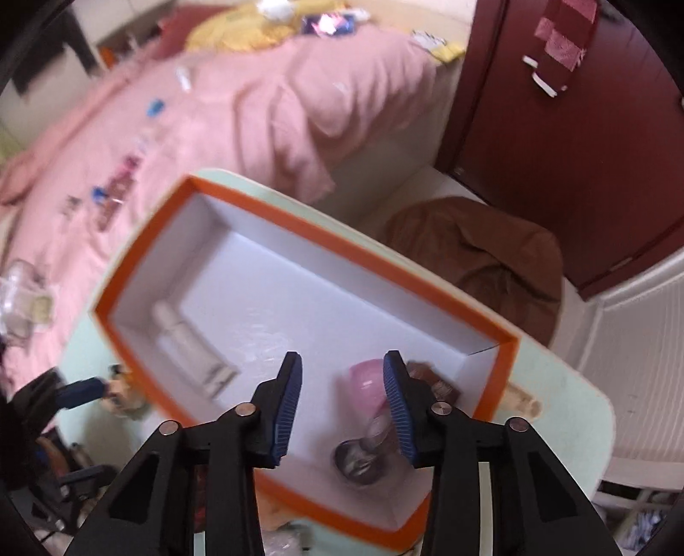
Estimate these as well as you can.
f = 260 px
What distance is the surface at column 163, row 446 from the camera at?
0.058 m
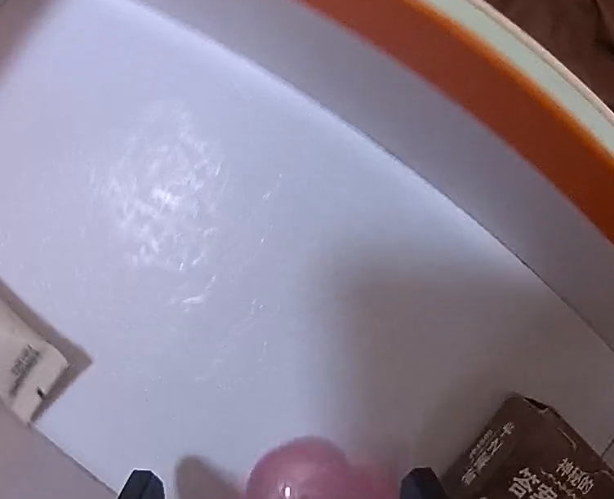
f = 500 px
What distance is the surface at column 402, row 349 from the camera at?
0.154 m
